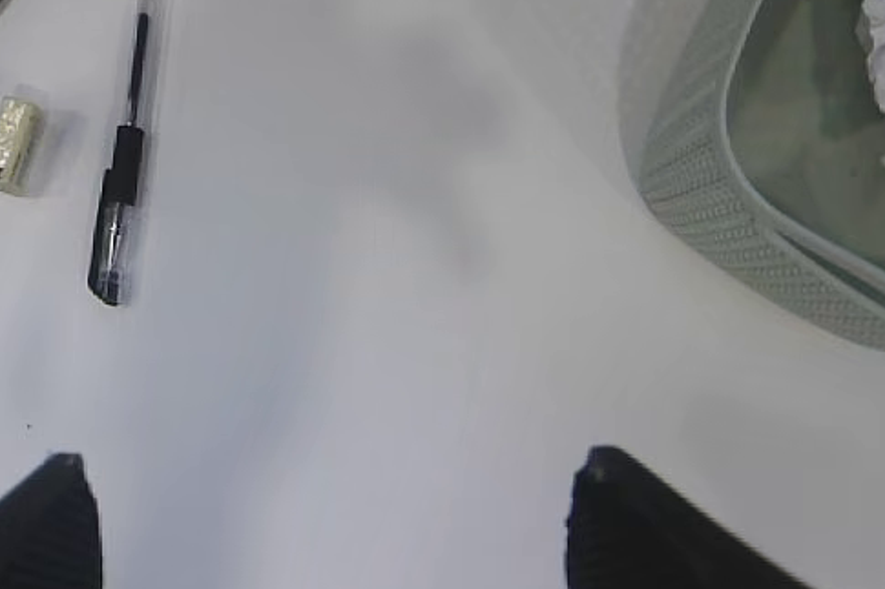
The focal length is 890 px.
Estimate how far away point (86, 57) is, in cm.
34.9
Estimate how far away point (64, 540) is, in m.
0.103
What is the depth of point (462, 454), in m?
0.347
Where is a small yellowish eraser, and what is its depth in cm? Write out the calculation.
Pixel: (17, 123)
Endpoints: (0, 190), (26, 101)
Apparent size = sqrt((26 - 0)^2 + (190 - 101)^2) = 93 px
Physical size ≈ 3.4 cm
Depth = focal length * physical size / apparent size = 890 * 3.4 / 93 = 32.5 cm
